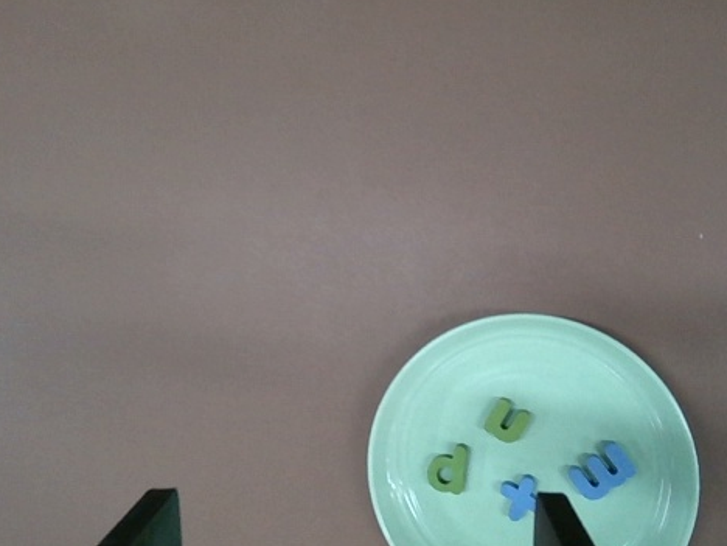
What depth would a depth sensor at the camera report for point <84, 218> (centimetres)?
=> 48.4 centimetres
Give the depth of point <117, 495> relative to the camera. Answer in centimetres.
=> 46.9 centimetres
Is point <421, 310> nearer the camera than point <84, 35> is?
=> Yes
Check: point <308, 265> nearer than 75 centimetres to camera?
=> Yes
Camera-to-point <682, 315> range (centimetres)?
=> 35.8 centimetres
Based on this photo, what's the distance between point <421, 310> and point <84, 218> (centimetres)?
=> 27.8 centimetres
